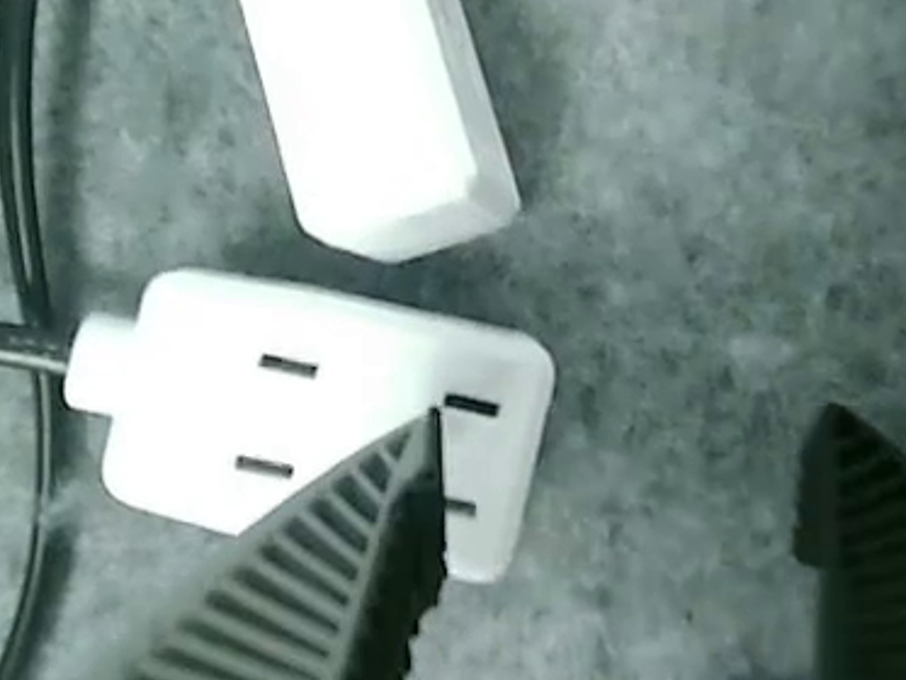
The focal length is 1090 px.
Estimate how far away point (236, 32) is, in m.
0.15
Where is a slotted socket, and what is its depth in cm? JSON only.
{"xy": [299, 423], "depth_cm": 12.8}
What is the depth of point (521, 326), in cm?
15.1
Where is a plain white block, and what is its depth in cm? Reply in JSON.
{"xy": [363, 32], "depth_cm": 12.1}
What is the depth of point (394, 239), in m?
0.13
